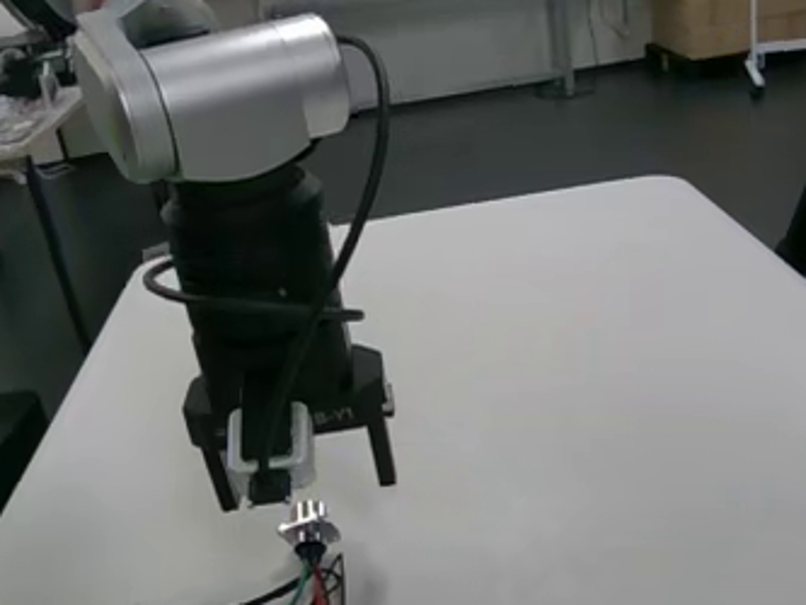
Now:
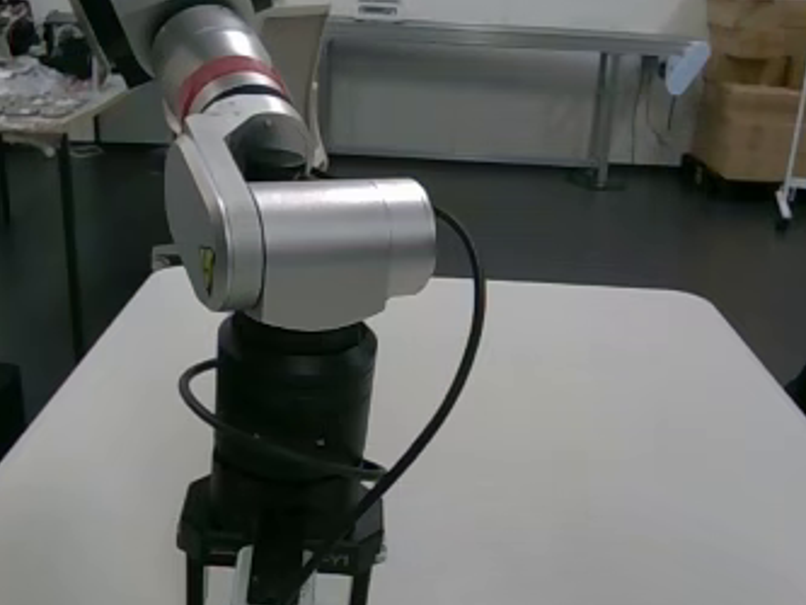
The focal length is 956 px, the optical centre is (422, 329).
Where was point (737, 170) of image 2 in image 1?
[701, 49]
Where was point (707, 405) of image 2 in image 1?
[694, 278]
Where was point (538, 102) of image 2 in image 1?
[490, 24]
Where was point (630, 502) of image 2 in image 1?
[631, 384]
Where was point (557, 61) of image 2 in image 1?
out of view
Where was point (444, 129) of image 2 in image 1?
[403, 72]
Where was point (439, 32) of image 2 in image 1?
out of view
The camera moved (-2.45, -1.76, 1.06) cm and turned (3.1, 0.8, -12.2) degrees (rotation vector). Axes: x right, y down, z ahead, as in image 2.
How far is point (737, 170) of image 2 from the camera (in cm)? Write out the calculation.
In image 1: (701, 49)
Lens distortion: small
With the camera's turn undone = (701, 49) rotated by (-3.1, -0.8, 12.2) degrees = (730, 167)
Disparity in x = 730 - 737 = -7 px, too small to triangulate
Depth by eye ~ 490.4 cm
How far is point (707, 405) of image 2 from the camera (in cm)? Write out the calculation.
In image 1: (694, 278)
Lens distortion: small
With the camera's turn undone = (694, 278) rotated by (-3.1, -0.8, 12.2) degrees = (679, 386)
Disparity in x = 679 - 707 = -28 px
Pixels from centre = 679 - 422 = 257 px
Depth = (focal length * move right - pixels from centre * move ahead) / disparity = (956 * (-2.45) - 257 * 1.06) / (-28) = (-2342.2 - 272.42) / (-28) = -2614.62 / (-28) = 93.4 cm
